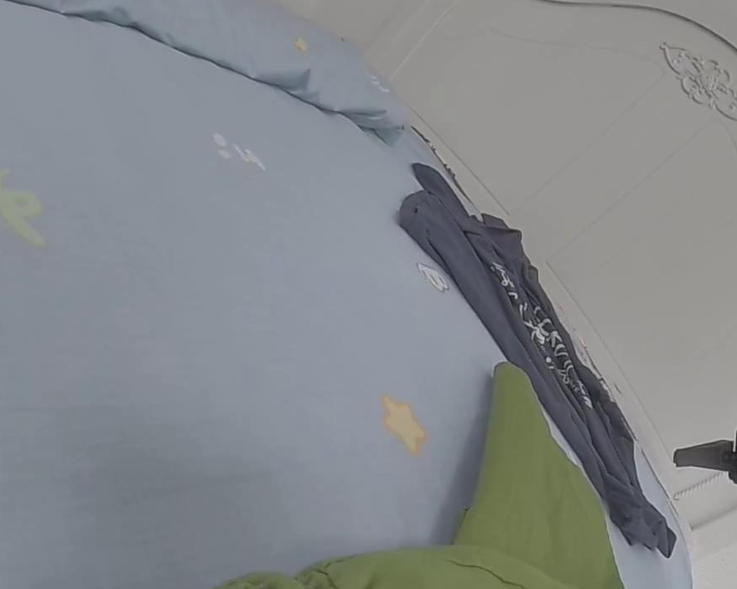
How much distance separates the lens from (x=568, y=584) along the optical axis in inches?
9.64

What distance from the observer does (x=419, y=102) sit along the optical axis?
116.2 cm

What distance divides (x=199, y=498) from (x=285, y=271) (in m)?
0.16

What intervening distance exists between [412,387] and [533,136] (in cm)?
87.7

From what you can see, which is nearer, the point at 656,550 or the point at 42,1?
the point at 42,1

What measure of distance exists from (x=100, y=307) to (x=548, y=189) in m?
0.96

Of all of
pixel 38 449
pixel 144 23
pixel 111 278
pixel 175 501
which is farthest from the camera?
pixel 144 23

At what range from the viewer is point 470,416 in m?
0.32

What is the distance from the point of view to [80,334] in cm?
13.6

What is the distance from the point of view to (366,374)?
25.3 centimetres

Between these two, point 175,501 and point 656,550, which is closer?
point 175,501

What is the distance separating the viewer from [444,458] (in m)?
0.26

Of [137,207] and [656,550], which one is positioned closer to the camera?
[137,207]

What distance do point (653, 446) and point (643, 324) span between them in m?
0.23

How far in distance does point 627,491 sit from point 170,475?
1.582 feet

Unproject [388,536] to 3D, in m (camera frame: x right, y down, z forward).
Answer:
(0.013, 0.108, 0.179)

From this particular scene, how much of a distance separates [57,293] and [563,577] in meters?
0.33

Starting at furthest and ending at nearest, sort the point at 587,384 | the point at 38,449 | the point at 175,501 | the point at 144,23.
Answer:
1. the point at 587,384
2. the point at 144,23
3. the point at 175,501
4. the point at 38,449

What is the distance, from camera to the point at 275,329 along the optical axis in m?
0.22

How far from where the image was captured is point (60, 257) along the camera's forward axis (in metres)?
0.15

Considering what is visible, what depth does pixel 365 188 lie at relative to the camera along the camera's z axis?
50.6 cm

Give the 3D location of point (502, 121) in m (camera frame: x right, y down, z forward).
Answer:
(0.320, -0.405, 1.020)

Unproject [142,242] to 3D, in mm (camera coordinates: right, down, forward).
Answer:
(-107, -28, 193)
